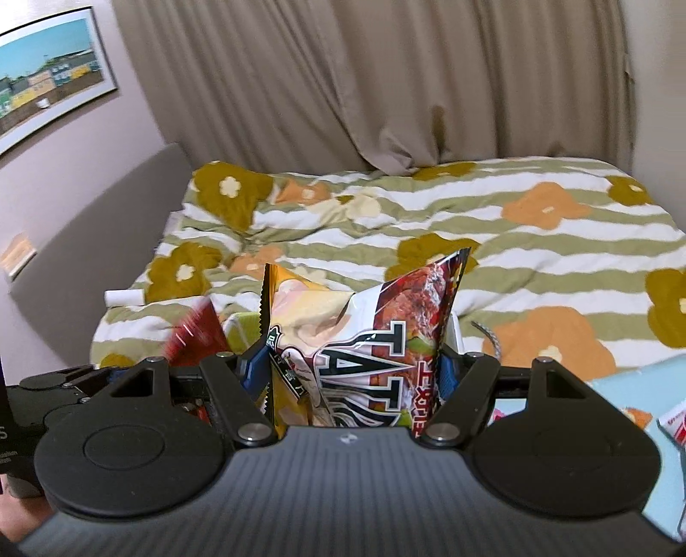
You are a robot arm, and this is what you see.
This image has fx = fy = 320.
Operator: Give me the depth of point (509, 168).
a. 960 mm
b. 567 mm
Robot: a
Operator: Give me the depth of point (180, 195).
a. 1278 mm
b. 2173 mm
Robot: a
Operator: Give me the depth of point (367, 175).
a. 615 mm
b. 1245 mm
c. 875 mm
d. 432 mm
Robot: b
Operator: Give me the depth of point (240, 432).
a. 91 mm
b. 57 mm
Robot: b
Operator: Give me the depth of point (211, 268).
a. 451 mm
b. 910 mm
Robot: b
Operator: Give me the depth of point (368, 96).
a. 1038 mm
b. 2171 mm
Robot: a
